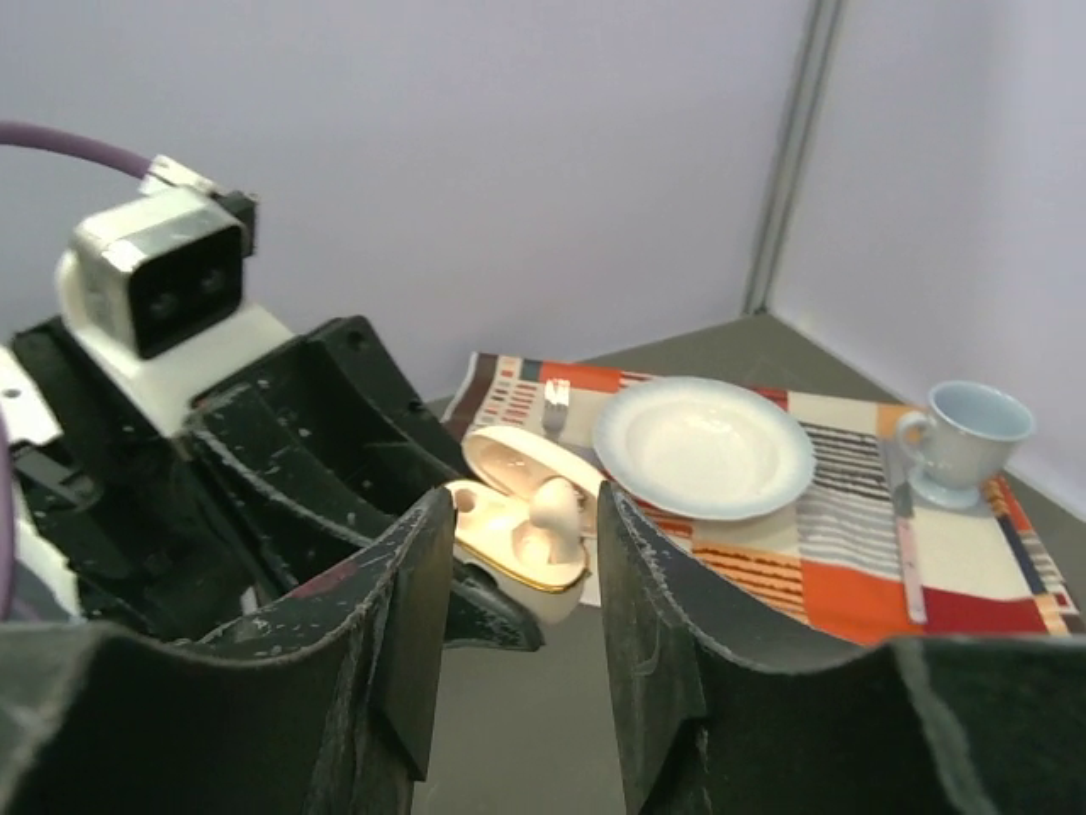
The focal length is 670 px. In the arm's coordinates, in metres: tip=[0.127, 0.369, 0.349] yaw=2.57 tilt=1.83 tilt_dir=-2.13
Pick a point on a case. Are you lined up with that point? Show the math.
Case: at (492, 530)
Where the gripper would land if it went straight down: below the image
Gap right in the image: about -0.009 m
Gap up in the image: about 0.031 m
Image right, in the arm's axes = (cos(yaw), sin(yaw)) = (cos(2.57), sin(2.57)) = (-0.841, 0.541)
Image up, in the arm's axes = (-sin(yaw), cos(yaw)) = (-0.541, -0.841)
Move = gap right * image right + gap up * image up = -0.009 * (-0.841, 0.541) + 0.031 * (-0.541, -0.841) = (-0.009, -0.031) m
Goal = tip + move = (0.127, 0.369) + (-0.009, -0.031) = (0.118, 0.338) m
Distance to move = sqrt((-0.009)^2 + (-0.031)^2) = 0.032 m
Lined up (within 0.02 m)? 0.032 >= 0.02, so no
